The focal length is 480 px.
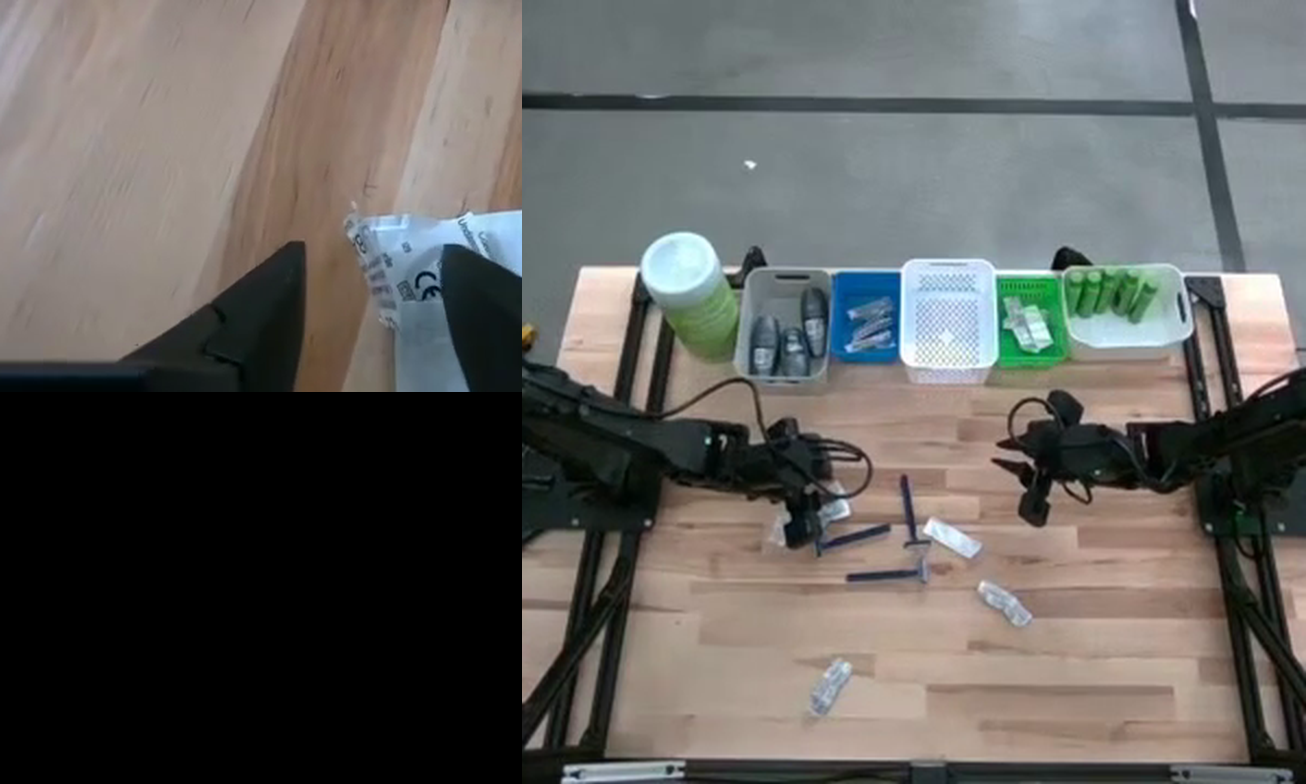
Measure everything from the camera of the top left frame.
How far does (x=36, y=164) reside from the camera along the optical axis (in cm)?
14.3

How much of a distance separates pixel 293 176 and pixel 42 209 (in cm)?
6.8

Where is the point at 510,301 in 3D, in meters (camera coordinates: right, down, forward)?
(0.039, 0.017, 0.071)

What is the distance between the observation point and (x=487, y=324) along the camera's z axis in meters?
0.08

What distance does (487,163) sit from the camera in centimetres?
13.1

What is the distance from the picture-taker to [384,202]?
0.13 metres

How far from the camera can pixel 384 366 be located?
12.0 cm

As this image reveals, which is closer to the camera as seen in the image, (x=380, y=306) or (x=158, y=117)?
(x=380, y=306)

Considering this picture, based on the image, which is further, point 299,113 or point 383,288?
point 299,113

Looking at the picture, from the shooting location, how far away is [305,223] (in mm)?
132

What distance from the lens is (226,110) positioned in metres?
0.14

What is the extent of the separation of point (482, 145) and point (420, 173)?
2.1 cm

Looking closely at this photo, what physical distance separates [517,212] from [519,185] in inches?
0.68

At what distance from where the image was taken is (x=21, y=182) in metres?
0.14

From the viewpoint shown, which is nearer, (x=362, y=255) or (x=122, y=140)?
(x=362, y=255)

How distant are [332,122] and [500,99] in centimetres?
5.2

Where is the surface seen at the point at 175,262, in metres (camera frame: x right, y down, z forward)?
(-0.022, 0.018, 0.132)

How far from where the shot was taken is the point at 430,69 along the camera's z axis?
5.52 inches

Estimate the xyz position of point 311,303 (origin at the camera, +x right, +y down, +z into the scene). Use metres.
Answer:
(0.013, 0.028, 0.126)

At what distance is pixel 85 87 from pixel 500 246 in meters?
0.12

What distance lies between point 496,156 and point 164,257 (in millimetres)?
97
